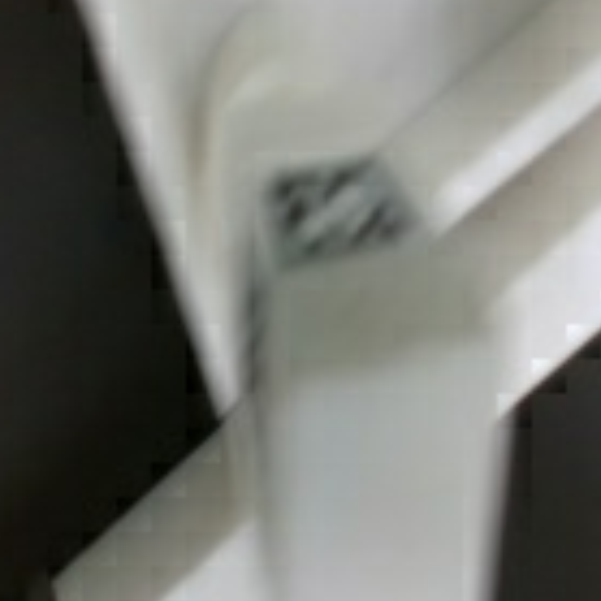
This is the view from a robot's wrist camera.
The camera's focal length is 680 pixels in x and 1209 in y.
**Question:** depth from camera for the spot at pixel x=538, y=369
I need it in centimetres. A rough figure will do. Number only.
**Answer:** 18

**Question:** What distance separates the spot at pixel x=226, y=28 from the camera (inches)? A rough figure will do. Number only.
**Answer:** 7

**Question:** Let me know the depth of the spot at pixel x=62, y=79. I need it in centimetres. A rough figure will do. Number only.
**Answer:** 17

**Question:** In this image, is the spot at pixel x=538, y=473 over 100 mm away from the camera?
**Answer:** yes

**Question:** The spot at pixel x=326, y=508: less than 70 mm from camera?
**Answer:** no

